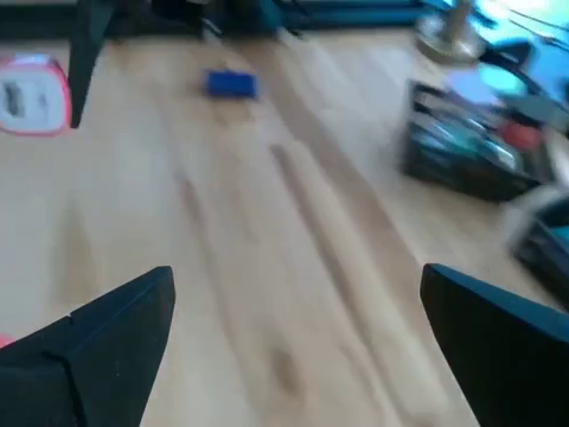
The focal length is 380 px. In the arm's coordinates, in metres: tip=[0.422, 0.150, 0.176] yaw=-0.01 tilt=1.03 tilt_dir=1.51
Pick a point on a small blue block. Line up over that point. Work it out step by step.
Small blue block: at (227, 83)
Going straight down, the gripper lands at: (261, 412)
Offset right in the image ≈ -0.048 m
Offset up in the image ≈ 0.338 m
Image right, in the arm's axes = (cos(yaw), sin(yaw)) = (cos(-0.01), sin(-0.01)) = (1.000, -0.010)
Image up, in the arm's axes = (-sin(yaw), cos(yaw)) = (0.010, 1.000)
Move = offset right × image right + offset up × image up = -0.048 × (1.000, -0.010) + 0.338 × (0.010, 1.000) = (-0.045, 0.338) m
Goal = tip + move = (0.422, 0.150) + (-0.045, 0.338) = (0.377, 0.488) m
Distance to move = √((-0.045)² + 0.338²) = 0.341 m
Lined up already (within 0.02 m)? 0.341 ≥ 0.02, so no
